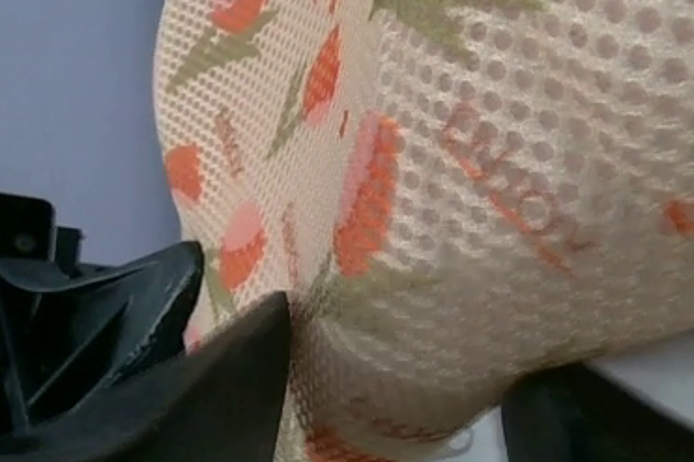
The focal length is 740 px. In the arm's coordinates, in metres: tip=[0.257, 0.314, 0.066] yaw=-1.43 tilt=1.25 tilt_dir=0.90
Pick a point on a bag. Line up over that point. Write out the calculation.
Bag: at (545, 73)
Spot straight below the gripper: (609, 290)
Error right in the picture ≈ 0.069 m (measured in the arm's xy plane; from this camera angle, the point appears left of the landing spot)
Error up in the picture ≈ 0.043 m
Picture right, in the arm's axes = (cos(yaw), sin(yaw)) = (cos(-1.43), sin(-1.43)) = (0.140, -0.990)
Picture up, in the arm's axes = (-sin(yaw), cos(yaw)) = (0.990, 0.140)
Move = error right × picture right + error up × picture up = 0.069 × (0.140, -0.990) + 0.043 × (0.990, 0.140) = (0.052, -0.062) m
Goal = tip + move = (0.257, 0.314) + (0.052, -0.062) = (0.309, 0.252) m
Distance to move = √(0.052² + (-0.062)²) = 0.081 m
Already lined up (within 0.02 m)? 0.081 ≥ 0.02, so no
